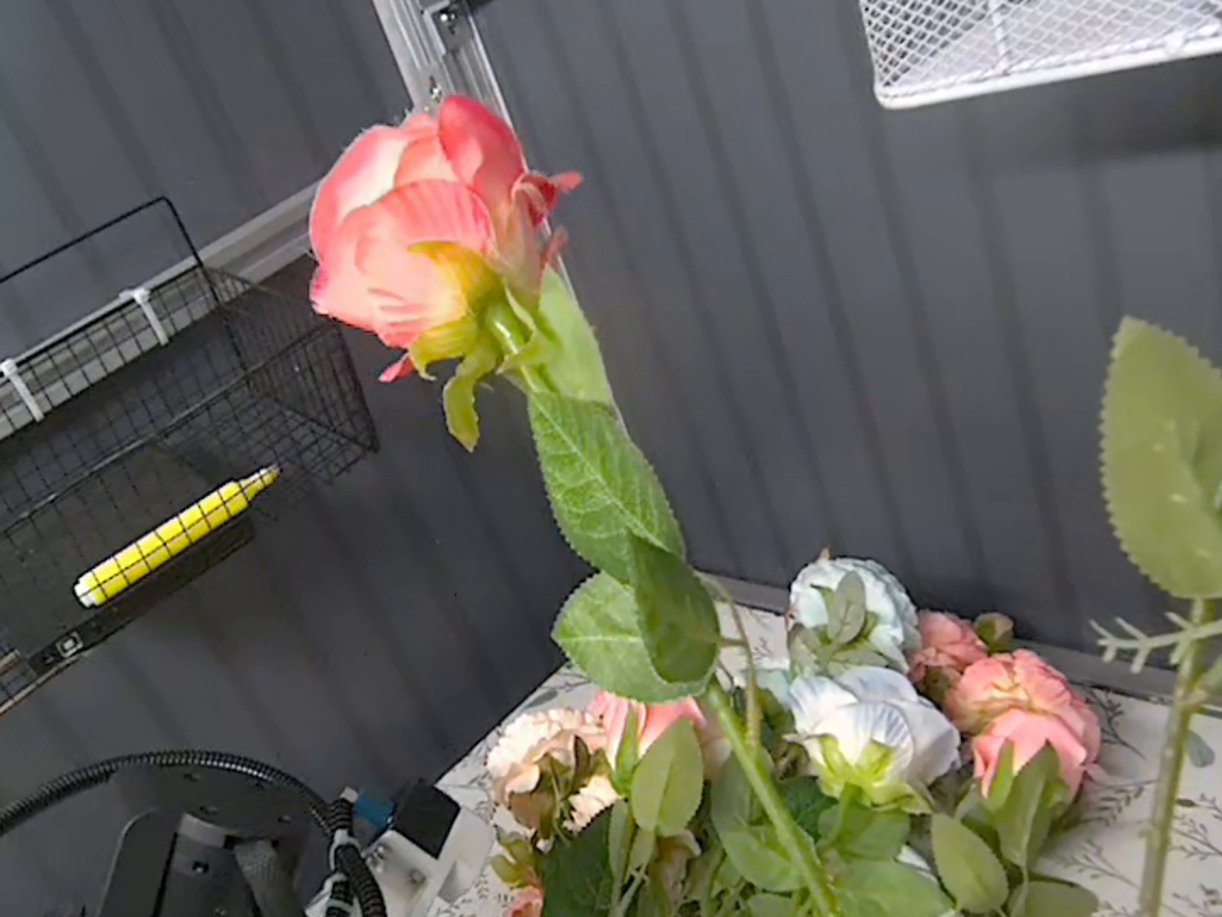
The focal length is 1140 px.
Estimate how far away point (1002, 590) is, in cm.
73.5
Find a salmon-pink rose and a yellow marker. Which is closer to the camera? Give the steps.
Salmon-pink rose: pixel (428, 180), depth: about 23.5 cm
Yellow marker: pixel (123, 569), depth: about 59.2 cm
Compare the depths: 23.5 < 59.2
Closer to the camera: salmon-pink rose
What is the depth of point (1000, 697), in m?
0.602
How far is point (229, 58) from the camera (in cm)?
74.2
